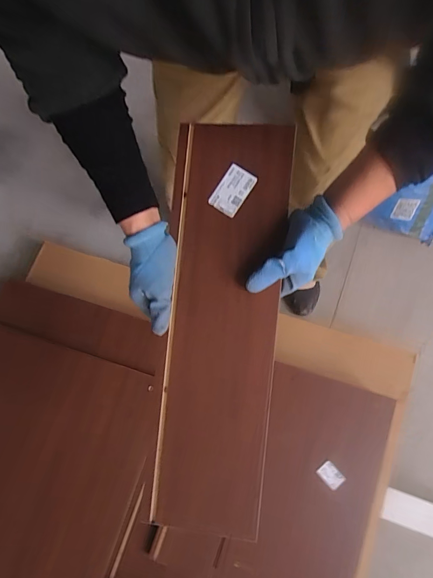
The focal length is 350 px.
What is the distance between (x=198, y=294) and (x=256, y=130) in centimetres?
23.0

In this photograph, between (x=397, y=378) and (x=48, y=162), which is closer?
(x=397, y=378)

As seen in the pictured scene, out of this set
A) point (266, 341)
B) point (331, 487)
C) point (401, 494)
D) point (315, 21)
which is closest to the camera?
point (315, 21)

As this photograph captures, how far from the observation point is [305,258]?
1.390ft

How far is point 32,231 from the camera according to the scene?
1287 mm

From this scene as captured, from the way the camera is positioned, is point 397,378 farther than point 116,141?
Yes

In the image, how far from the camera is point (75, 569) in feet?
2.585

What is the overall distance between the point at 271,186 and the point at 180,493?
424mm

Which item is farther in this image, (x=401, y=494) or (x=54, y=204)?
(x=54, y=204)

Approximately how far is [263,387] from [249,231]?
0.206m

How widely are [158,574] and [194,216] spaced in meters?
0.886

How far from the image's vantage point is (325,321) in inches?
42.84

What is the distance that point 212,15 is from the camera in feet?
0.891

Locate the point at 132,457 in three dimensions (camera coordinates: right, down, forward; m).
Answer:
(-0.220, 0.447, 0.881)

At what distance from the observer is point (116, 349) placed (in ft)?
3.194

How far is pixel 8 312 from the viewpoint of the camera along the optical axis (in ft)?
3.587

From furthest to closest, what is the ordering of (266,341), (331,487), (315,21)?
1. (331,487)
2. (266,341)
3. (315,21)

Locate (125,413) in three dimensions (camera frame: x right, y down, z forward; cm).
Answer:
(-24.2, 33.8, 90.9)

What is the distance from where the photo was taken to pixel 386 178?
1.279 feet

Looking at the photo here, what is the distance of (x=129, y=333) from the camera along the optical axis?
39.81 inches

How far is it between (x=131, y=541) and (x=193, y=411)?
64.1 centimetres

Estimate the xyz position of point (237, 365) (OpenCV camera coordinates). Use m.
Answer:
(0.028, 0.103, 0.447)

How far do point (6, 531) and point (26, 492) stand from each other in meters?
0.093
